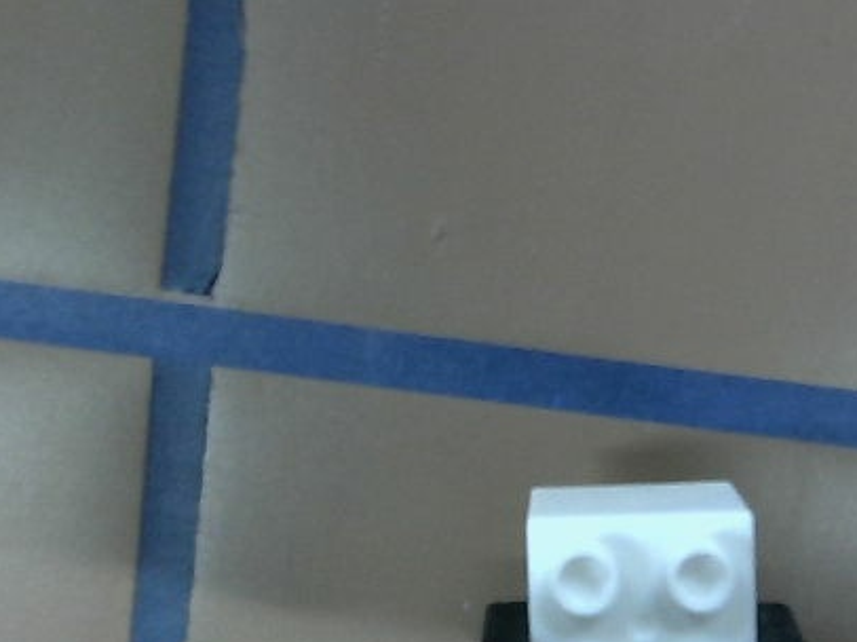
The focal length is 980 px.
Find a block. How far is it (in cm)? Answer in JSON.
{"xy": [642, 594], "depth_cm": 13.5}
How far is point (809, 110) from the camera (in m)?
0.166
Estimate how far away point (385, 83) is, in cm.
16.6
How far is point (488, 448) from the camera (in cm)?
17.0
